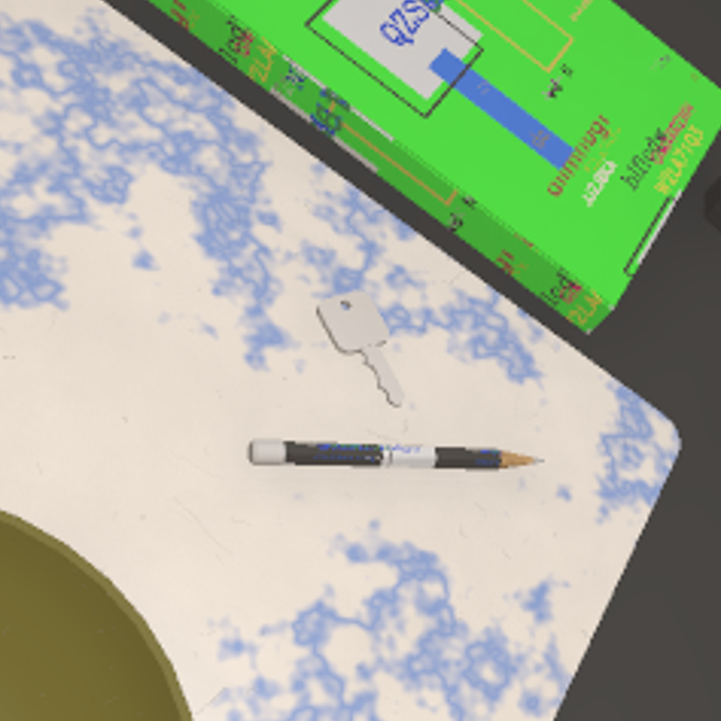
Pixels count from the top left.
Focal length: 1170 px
Operator: Compute the depth of the spot at pixel [381, 387] in camera coordinates. Give it in centimetres. Use a full sentence.
Robot: The spot at pixel [381, 387] sits 43.0 centimeters from the camera.
Operator: Measure how far the key at [360, 336] and the book at [439, 47] are from each other. Give it in centimetres. Use a full sentence.
Robot: The distance of the key at [360, 336] from the book at [439, 47] is about 14.0 centimeters.
Operator: Along the viewing direction, how far away is the spot at pixel [628, 260]? Give it in centimetres. Use a full sentence.
Robot: The camera is separated from the spot at pixel [628, 260] by 48.2 centimeters.
